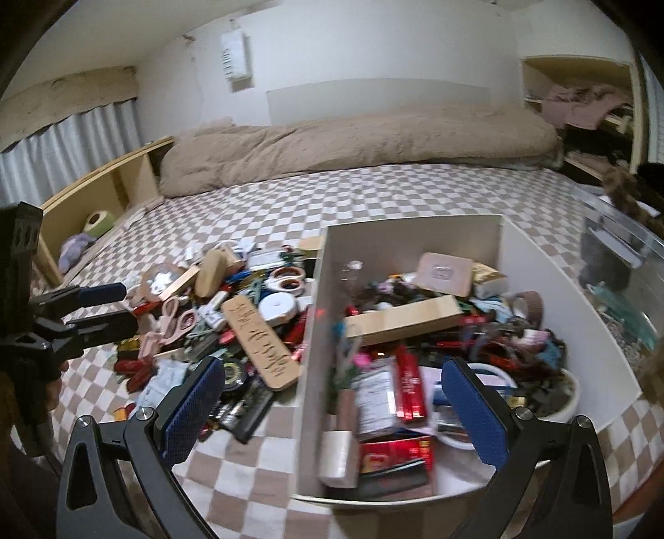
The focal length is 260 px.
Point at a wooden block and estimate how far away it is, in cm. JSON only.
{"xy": [402, 319], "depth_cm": 25.5}
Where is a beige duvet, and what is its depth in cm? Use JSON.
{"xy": [352, 137], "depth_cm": 88.2}
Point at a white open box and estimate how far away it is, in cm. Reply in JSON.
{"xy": [315, 332], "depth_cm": 20.1}
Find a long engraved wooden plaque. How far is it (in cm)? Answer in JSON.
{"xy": [261, 346], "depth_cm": 29.4}
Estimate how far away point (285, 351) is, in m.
0.29
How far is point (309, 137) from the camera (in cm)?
94.4
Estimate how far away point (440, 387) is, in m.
0.19
